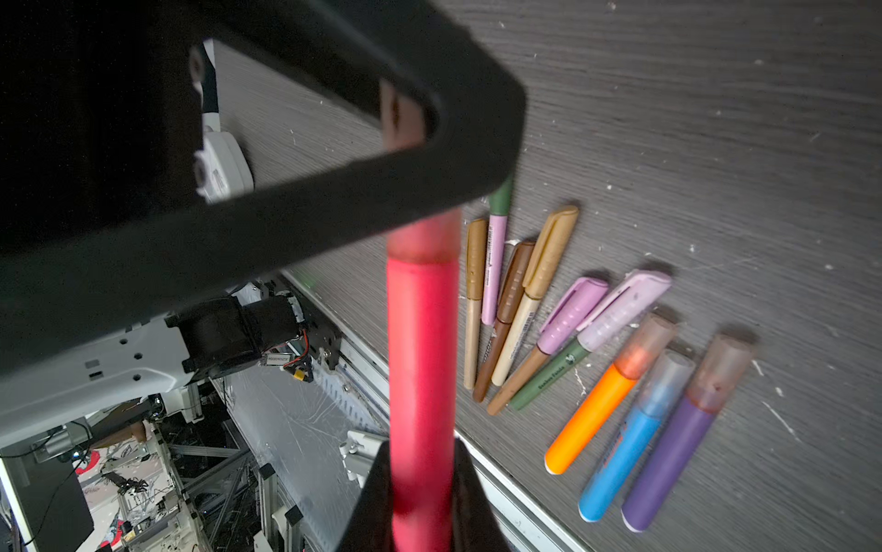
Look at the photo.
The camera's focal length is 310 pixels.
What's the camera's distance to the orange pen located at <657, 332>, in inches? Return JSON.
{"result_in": 6.5}
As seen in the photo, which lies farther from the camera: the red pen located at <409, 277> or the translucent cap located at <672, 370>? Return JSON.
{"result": "translucent cap"}
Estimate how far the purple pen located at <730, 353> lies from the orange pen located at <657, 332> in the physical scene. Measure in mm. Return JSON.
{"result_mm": 29}
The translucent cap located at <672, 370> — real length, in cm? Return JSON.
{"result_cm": 3.7}
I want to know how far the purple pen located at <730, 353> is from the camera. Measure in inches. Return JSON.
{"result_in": 5.9}
